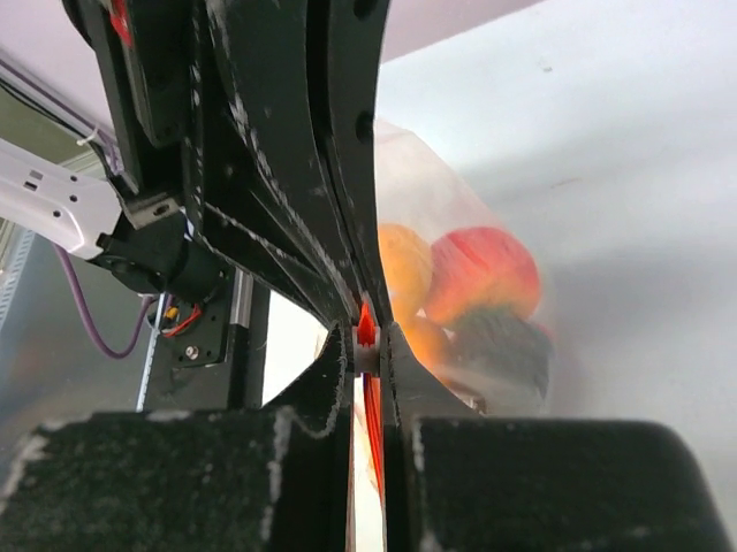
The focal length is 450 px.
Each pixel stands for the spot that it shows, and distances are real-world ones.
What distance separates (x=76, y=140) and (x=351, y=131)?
2.722 ft

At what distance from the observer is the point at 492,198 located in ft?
1.403

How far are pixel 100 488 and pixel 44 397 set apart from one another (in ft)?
2.306

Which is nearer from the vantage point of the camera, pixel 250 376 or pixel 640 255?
pixel 640 255

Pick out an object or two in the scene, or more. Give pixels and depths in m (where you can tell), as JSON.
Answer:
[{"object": "peach-red fruit", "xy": [489, 267]}, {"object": "orange-red zip strip", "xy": [367, 328], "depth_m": 0.134}]

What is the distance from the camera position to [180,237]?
456 mm

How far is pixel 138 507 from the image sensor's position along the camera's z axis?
0.099ft

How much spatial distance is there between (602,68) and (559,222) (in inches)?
6.84

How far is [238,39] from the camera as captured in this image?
0.327 ft

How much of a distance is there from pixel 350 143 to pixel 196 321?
43.3cm

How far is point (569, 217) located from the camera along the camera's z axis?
1.272 feet

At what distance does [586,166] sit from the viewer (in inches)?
15.76

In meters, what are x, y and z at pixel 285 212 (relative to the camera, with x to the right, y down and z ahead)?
(-0.027, -0.020, 0.135)

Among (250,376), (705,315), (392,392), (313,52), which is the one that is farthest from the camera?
(250,376)

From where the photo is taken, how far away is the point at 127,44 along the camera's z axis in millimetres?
99

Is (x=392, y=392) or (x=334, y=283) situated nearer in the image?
(x=392, y=392)

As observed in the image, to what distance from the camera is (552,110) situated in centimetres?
43.8

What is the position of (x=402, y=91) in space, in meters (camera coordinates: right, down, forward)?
(0.034, -0.224, 0.536)
